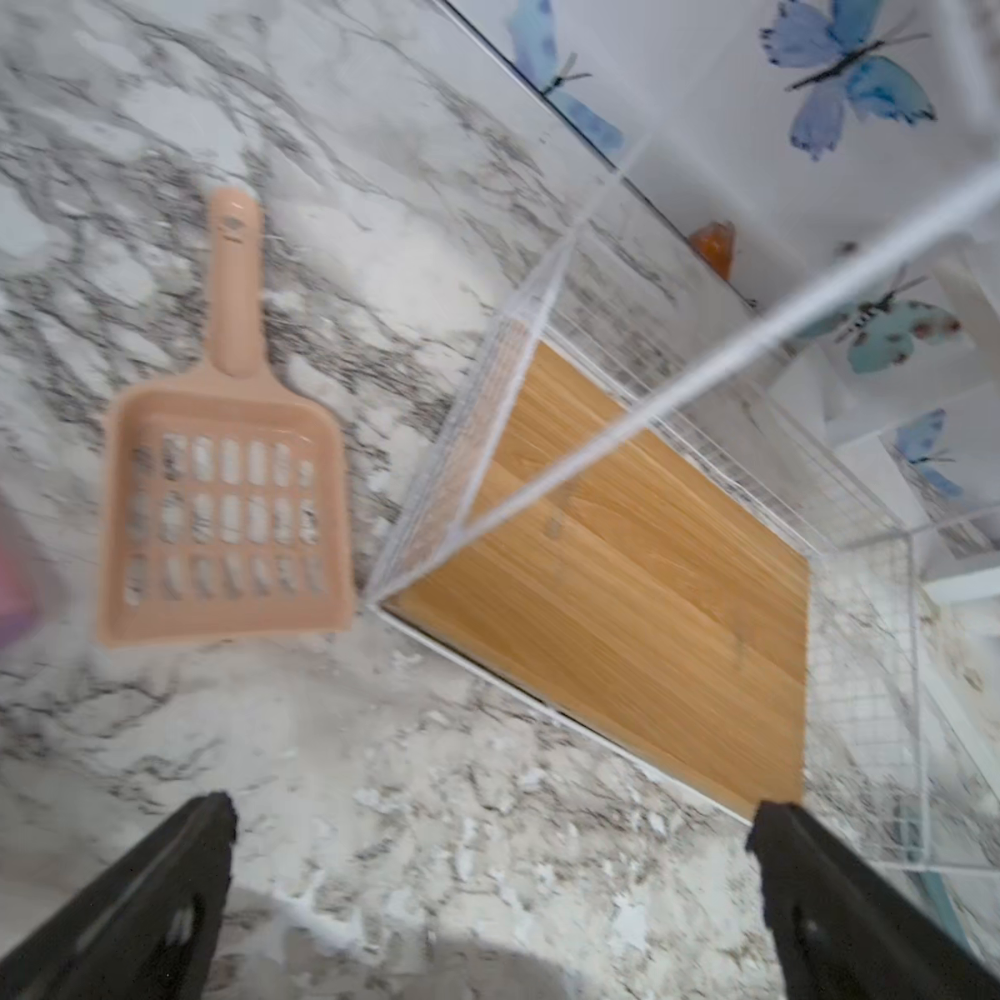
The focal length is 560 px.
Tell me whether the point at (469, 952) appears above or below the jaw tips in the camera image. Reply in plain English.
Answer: The point at (469, 952) appears below the jaw tips in the camera image.
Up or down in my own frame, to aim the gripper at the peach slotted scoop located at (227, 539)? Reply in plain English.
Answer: In the end effector's frame, pointing straight at the peach slotted scoop located at (227, 539) requires the gripper to move down.
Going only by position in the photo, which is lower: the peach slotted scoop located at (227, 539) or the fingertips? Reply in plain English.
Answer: The fingertips are lower in the photo.
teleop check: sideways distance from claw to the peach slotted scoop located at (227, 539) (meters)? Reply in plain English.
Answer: For the fingers to line up with the peach slotted scoop, the hand should shift 0.110 m to the left.
